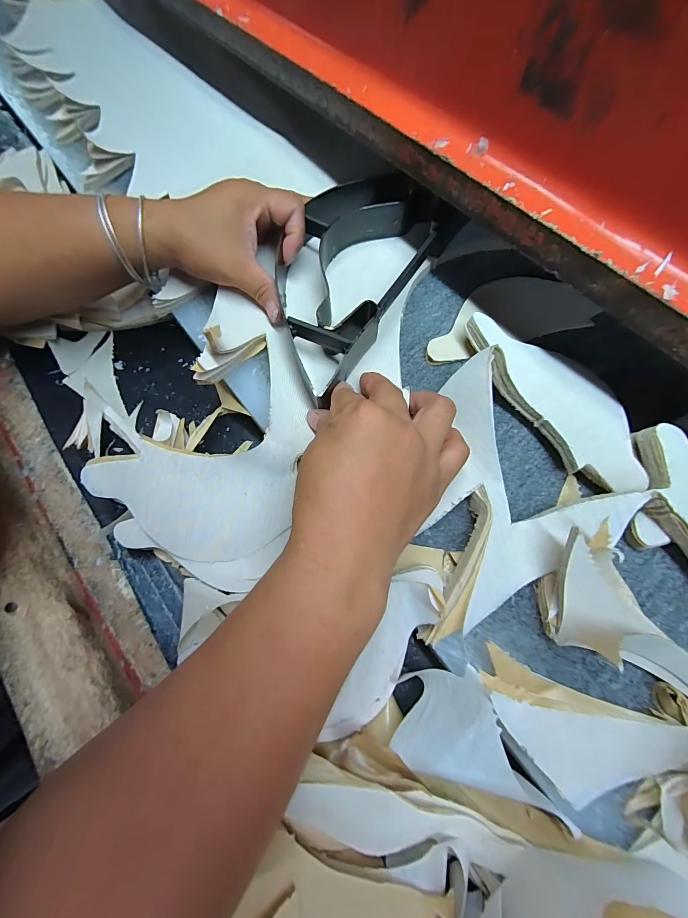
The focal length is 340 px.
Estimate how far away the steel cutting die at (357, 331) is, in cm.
28.7
